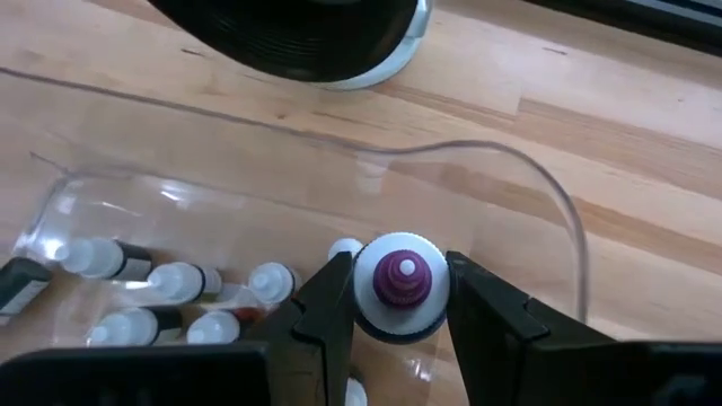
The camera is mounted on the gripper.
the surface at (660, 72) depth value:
233 mm.
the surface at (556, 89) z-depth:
229 mm.
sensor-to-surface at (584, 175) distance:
216 mm.
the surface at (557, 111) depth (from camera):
226 mm.
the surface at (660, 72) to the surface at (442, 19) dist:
144 mm.
